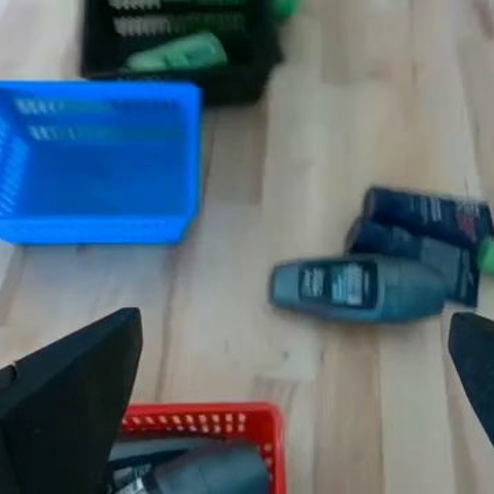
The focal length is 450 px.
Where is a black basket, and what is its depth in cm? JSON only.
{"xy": [131, 26], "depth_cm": 39.9}
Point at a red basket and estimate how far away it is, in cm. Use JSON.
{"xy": [233, 420], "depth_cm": 24.2}
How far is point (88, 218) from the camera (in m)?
0.276
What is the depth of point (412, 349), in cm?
31.6
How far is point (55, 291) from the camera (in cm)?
31.5
